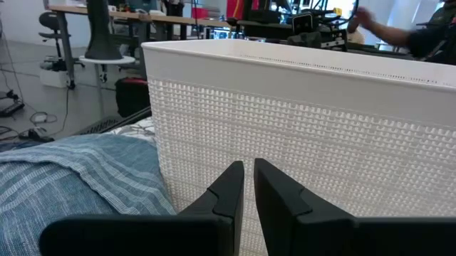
The gap from the gripper tips to the striped cloth at [78, 171] is around 0.145 meters.
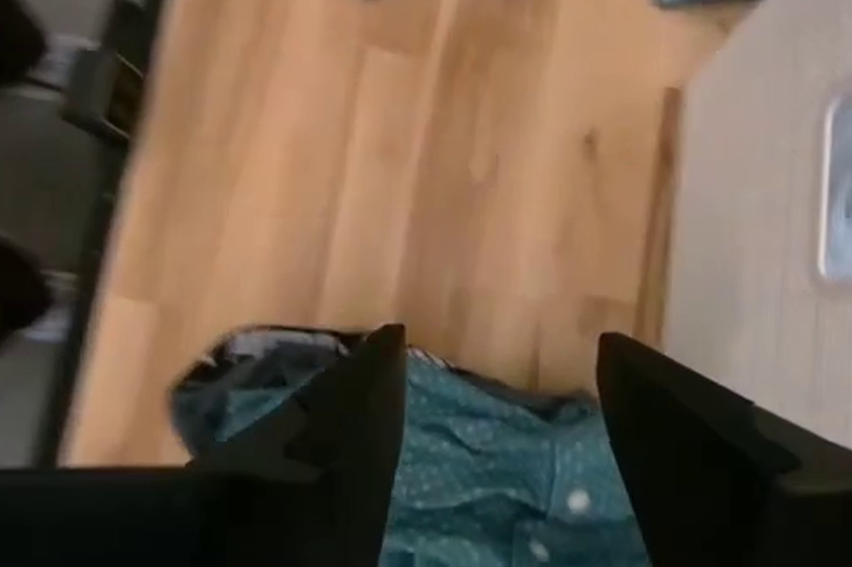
The gap from the gripper tips to the teal garment at [486, 464] is around 0.217 meters.
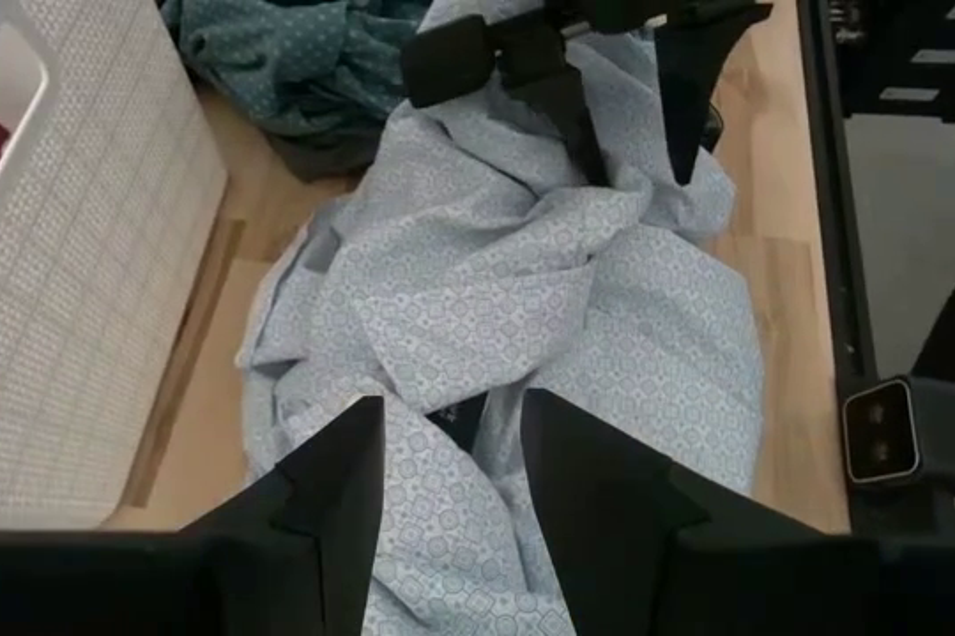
The gap from the gripper tips to the light blue shirt at [542, 302] is around 0.161 meters.
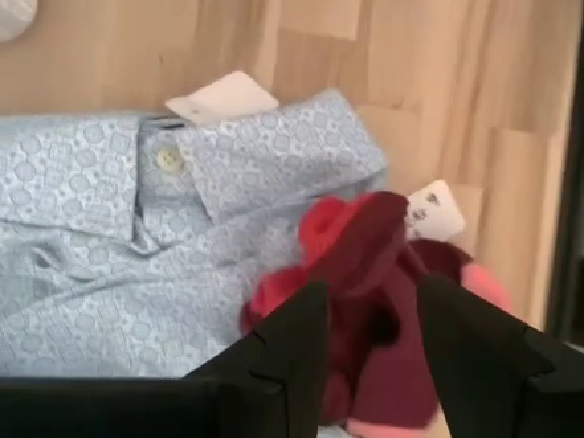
The gap from the gripper tips to the light-blue shirt at [76, 230] is around 0.135 meters.
